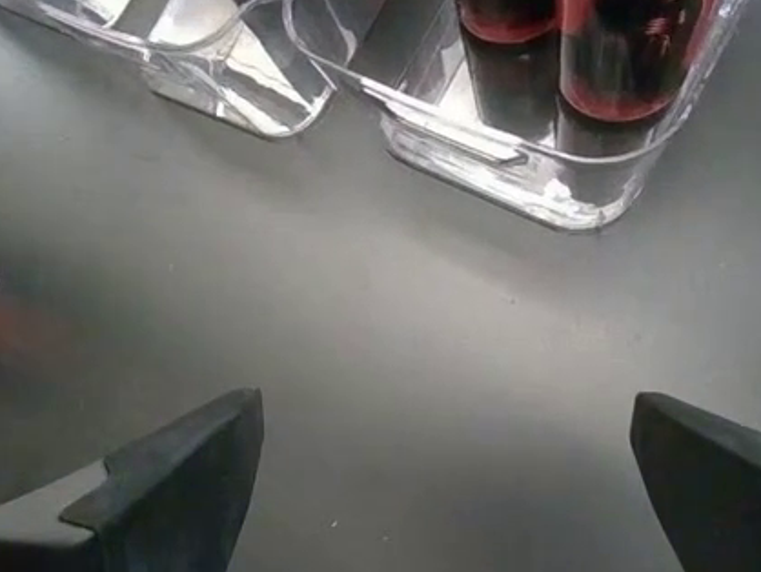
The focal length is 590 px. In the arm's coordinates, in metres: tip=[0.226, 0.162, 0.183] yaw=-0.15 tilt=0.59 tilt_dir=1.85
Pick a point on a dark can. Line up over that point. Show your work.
Dark can: at (497, 4)
Going straight down, the gripper lands at: (520, 408)
Gap right in the image: about -0.001 m
Gap up in the image: about 0.200 m
Image right, in the arm's axes = (cos(yaw), sin(yaw)) = (cos(-0.15), sin(-0.15)) = (0.989, -0.149)
Image up, in the arm's axes = (-sin(yaw), cos(yaw)) = (0.149, 0.989)
Move = gap right * image right + gap up * image up = -0.001 * (0.989, -0.149) + 0.200 * (0.149, 0.989) = (0.029, 0.198) m
New position = tip + move = (0.226, 0.162) + (0.029, 0.198) = (0.255, 0.360) m
Length of the move = sqrt(0.029^2 + 0.198^2) = 0.200 m
Lined up before moving (within 0.02 m)? 0.200 >= 0.02, so no
